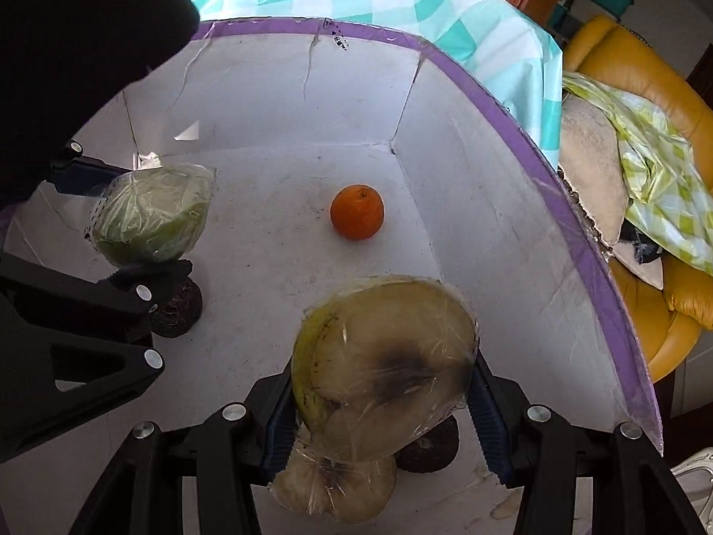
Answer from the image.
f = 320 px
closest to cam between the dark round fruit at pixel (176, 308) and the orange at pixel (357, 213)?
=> the dark round fruit
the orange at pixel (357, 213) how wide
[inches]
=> about 1.5 inches
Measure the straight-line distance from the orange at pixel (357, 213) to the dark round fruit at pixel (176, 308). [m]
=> about 0.127 meters
